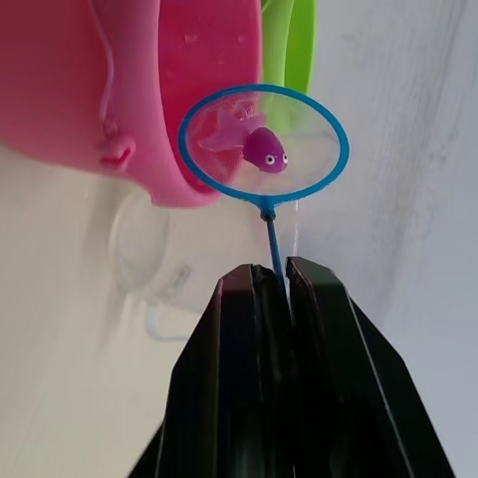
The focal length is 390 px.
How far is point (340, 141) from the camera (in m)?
0.177
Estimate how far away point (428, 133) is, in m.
0.682
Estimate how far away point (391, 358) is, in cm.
6.4
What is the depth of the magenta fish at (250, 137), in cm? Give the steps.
Actual size ≈ 2.9 cm
Opposite edges: (218, 125), (284, 151)
Size in the image = √((284 - 218)² + (151 - 125)²) = 71 px
Distance = focal length · actual size / size in the image = 390 · 2.9 / 71 = 15.9 cm
